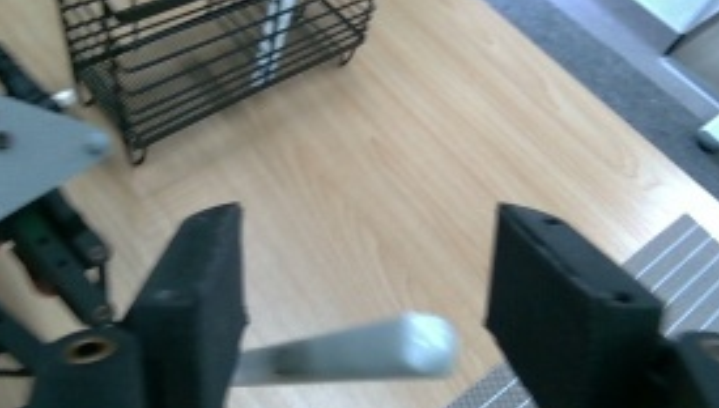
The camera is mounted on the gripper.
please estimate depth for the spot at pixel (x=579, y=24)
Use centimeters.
170.6

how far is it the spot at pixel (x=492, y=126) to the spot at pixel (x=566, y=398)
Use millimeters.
401

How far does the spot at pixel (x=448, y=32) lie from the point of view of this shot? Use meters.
0.519

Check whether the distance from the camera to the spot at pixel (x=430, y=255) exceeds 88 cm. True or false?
false

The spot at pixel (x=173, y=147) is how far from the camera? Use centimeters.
38.2

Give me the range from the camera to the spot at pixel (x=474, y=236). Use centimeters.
39.7

